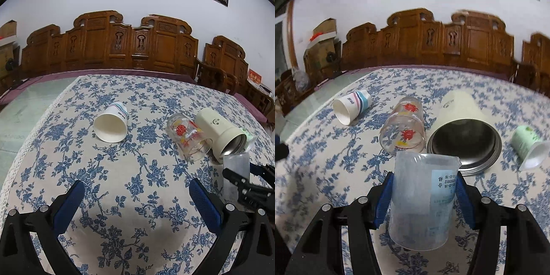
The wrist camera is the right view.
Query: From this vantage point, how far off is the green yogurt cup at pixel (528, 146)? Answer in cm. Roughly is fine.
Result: 14
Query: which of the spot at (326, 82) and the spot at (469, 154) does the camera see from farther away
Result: spot at (326, 82)
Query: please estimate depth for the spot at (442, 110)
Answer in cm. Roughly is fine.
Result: 17
